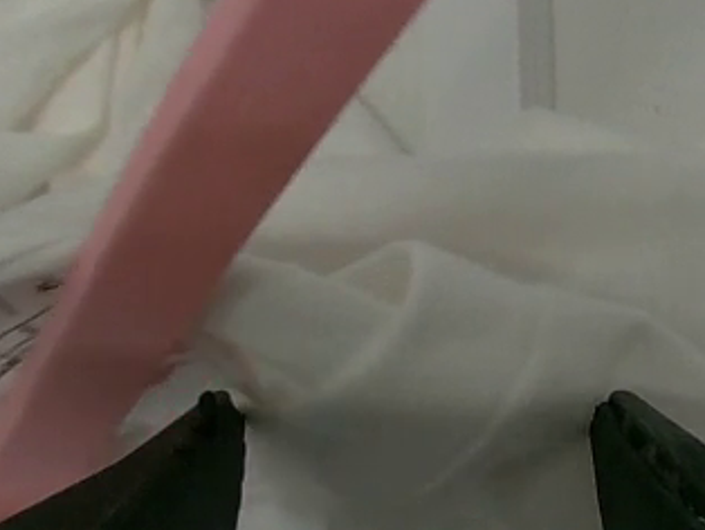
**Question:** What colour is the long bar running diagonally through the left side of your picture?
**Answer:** Dusty pink

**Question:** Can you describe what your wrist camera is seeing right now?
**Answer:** Rumpled white fabric fills most of the view, with folds running across it. A smooth pink bar or strip cuts diagonally across the left side, and my two dark gripper fingertips show at the bottom. The scene is dim and a bit blurry.

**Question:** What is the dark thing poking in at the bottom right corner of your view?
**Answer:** It's one of my gripper's fingers.

**Question:** How far away does the point at <441, 380> sit from the point where this was shot? In inches, please. Just the number.
**Answer:** 5.7

